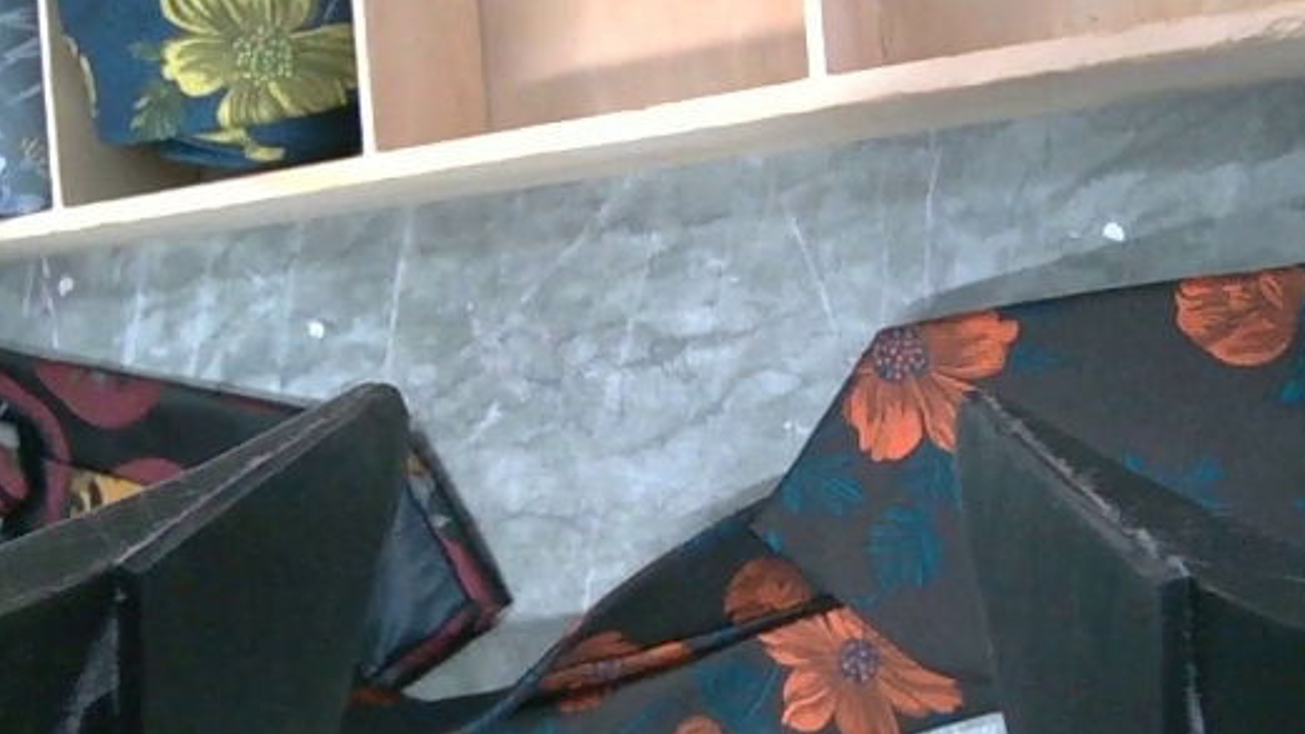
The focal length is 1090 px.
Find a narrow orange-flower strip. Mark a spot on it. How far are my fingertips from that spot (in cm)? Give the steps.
Where the fingertips would meet: pixel (679, 410), depth ~ 14.9 cm
Narrow orange-flower strip: pixel (925, 364), depth ~ 23.1 cm
Ahead = object depth - fingertip depth = 23.1 - 14.9 = 8.2 cm
Right of the fingertips ~ 4.9 cm
Down from the fingertips ~ 0.1 cm
Total distance = sqrt(ahead**2 + right**2 + down**2) = sqrt(8.2**2 + 4.9**2 + 0.1**2) = 9.6 cm
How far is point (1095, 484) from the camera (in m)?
0.102
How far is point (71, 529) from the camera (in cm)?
9.4
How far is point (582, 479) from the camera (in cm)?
28.5
